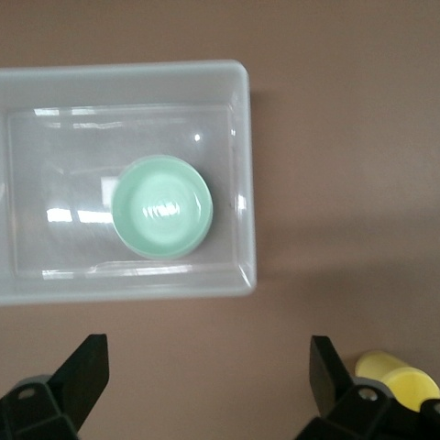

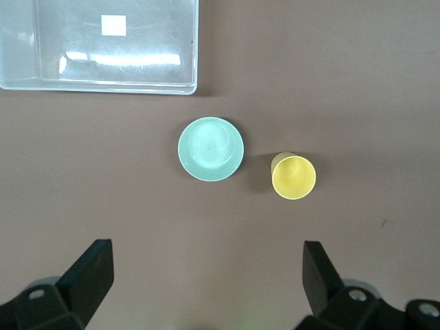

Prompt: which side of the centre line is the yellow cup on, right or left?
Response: right

